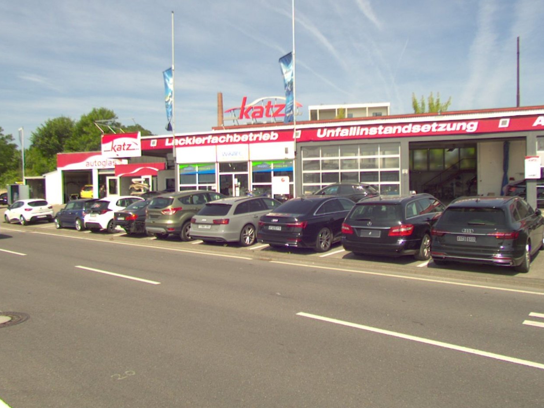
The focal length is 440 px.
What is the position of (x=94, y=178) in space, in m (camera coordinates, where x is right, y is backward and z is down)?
(-16.57, -40.21, -2.28)

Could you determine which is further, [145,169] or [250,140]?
[145,169]

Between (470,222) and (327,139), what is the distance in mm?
15694

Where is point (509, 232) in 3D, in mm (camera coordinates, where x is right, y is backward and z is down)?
(4392, -8367, 505)

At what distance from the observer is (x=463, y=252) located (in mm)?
8696

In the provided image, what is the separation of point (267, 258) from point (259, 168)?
575 inches

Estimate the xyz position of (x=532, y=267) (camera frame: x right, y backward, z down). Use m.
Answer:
(5.05, -8.80, 1.19)

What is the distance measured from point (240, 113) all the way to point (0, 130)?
43748 mm

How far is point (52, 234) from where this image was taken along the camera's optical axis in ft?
60.7

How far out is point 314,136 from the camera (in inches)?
948

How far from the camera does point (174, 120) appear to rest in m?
26.7

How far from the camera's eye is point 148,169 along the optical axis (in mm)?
36449

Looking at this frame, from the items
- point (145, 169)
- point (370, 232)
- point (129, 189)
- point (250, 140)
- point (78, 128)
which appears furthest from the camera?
point (78, 128)

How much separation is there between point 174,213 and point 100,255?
356 cm

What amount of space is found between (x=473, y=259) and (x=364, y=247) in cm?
233

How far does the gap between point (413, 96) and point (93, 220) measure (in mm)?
32810

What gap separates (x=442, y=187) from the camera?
37.6m

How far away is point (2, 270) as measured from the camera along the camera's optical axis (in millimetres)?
8999

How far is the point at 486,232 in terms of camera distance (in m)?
8.41

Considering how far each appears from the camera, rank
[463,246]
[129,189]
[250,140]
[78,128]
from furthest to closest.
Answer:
[78,128]
[129,189]
[250,140]
[463,246]

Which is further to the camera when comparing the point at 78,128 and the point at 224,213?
the point at 78,128

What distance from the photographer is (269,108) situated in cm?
3119

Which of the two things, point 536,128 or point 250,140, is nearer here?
point 536,128
